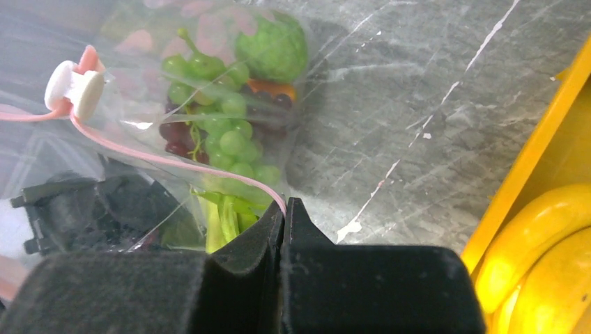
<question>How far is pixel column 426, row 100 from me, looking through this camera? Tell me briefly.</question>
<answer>Maybe 32.0cm.</answer>
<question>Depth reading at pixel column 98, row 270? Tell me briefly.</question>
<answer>Looks like 3.2cm.</answer>
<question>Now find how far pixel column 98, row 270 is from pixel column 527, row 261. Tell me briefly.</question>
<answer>Approximately 29.4cm.</answer>
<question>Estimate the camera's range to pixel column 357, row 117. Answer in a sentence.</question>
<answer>It's roughly 34.3cm from the lens.</answer>
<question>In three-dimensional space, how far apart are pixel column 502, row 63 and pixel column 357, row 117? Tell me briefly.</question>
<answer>approx 15.1cm</answer>
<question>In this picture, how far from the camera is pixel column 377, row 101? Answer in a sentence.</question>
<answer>It's about 33.7cm away.</answer>
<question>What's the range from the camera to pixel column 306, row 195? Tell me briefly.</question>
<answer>Roughly 36.0cm.</answer>
